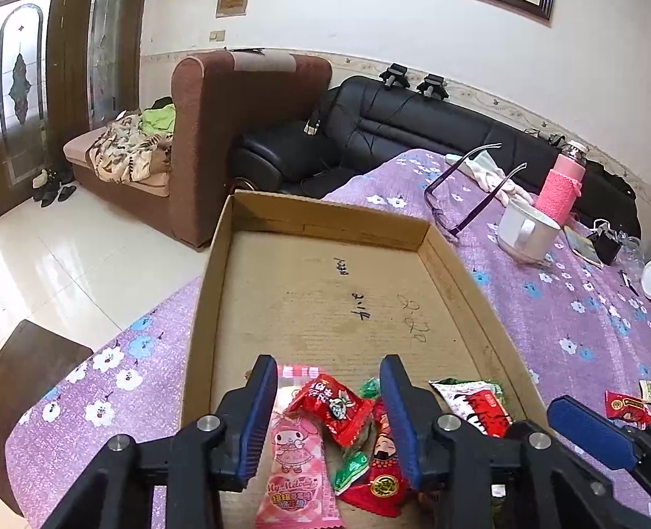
What depth does the camera see point 150,67 at? No need to be exact. Say it as you would aloud. Answer: Two hundred twenty-one centimetres.
What depth does the camera see point 161,140 at? No need to be exact. Say it as you would aloud. Answer: One hundred forty-three centimetres.
What depth does the camera see point 191,245 at? No need to be exact. Say it as you would aloud. Answer: One hundred forty-five centimetres.
What depth does the camera see point 236,404 at? No need to be exact. Say it as you would aloud. Answer: Nine centimetres.
What depth does the camera see point 73,301 at? No need to be exact. Say it as you would aloud. Answer: One hundred eight centimetres.
What depth does the camera see point 373,179 at? No need to be exact. Say it as you would aloud. Answer: Forty-six centimetres.
Tell me the distance from the viewpoint to point 389,348. No need to be exact. Say it as you would aloud. Answer: Twenty-one centimetres.
